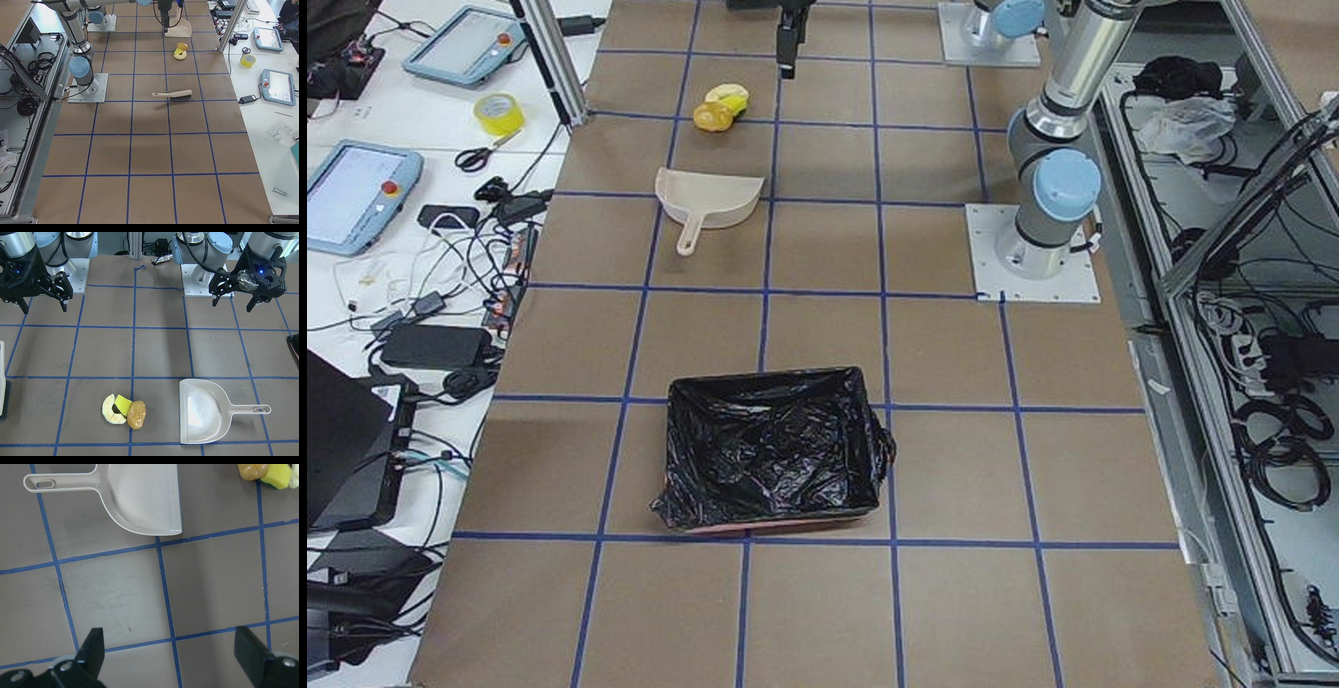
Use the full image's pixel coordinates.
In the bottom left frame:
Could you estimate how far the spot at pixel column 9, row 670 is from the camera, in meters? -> 0.54 m
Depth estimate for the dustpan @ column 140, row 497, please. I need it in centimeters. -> 47 cm
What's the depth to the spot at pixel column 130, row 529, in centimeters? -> 48 cm
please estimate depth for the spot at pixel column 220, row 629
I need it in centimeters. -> 54 cm
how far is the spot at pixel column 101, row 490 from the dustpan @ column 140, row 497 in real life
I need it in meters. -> 0.09 m
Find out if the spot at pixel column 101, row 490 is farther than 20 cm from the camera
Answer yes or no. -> yes
